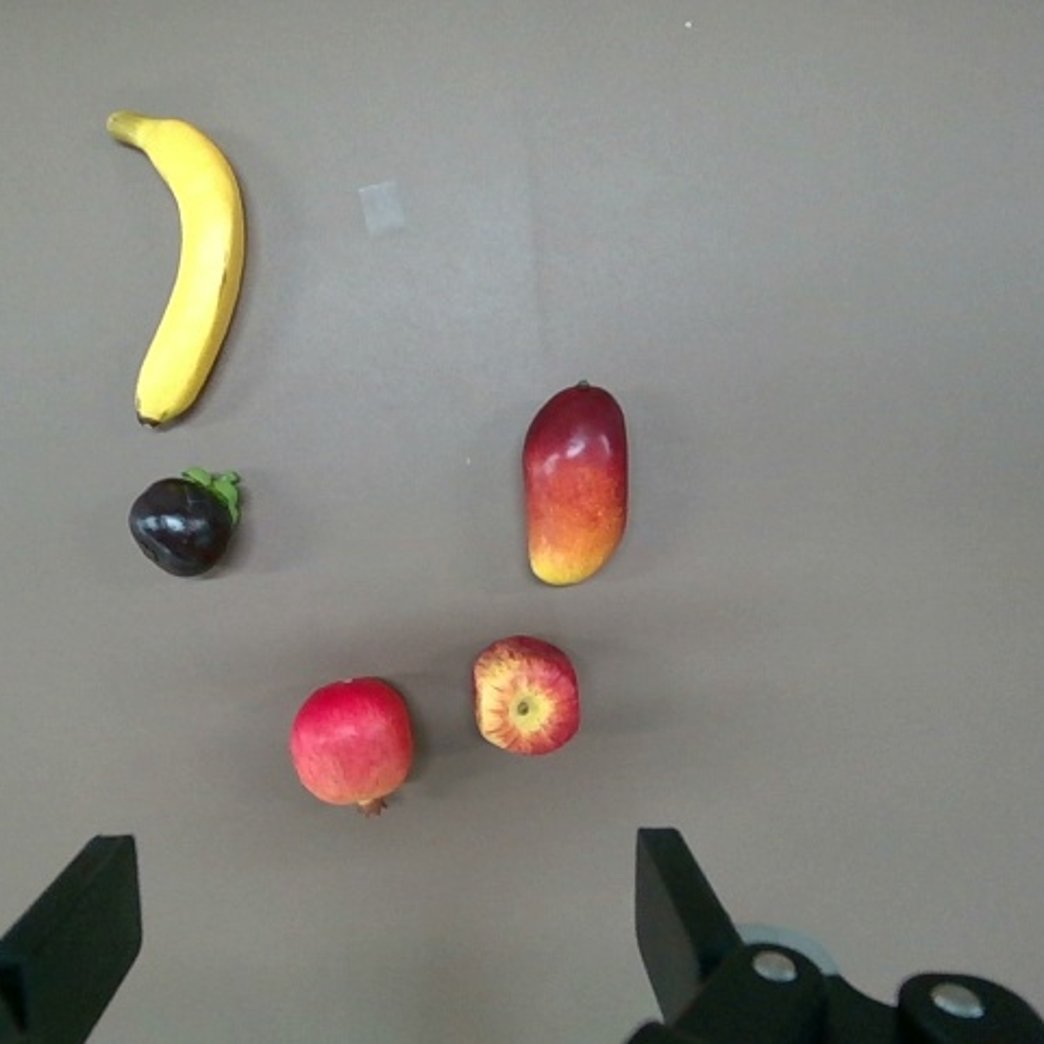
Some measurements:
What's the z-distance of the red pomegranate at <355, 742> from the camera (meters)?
roughly 0.504 meters
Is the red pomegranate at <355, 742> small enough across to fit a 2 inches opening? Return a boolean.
false
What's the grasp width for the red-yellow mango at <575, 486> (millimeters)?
roughly 61 millimeters
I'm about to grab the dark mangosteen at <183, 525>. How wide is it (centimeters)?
roughly 6.4 centimeters
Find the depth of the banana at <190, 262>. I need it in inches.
roughly 19.5 inches
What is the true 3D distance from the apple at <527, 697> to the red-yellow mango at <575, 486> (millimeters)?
roughly 127 millimeters
